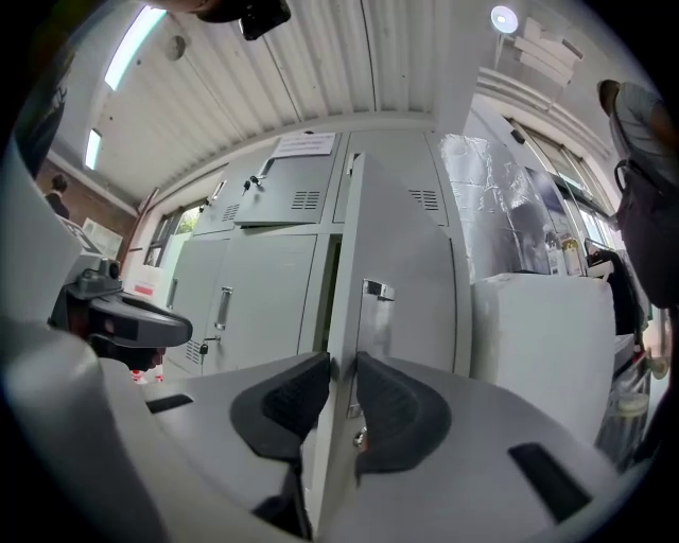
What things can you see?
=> I can see metal cabinets with doors and keys, a gripper, a sheet of silver foil, a white box-like object, ceiling lights and people at the edges.
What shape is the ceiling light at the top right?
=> The light at the top right looks round.
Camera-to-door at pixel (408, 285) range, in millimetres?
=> 154 millimeters
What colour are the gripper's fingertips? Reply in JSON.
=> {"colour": "black"}
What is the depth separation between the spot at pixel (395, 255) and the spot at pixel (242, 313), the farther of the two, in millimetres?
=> 190 millimeters
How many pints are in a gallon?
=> There are 8 pints in a gallon.
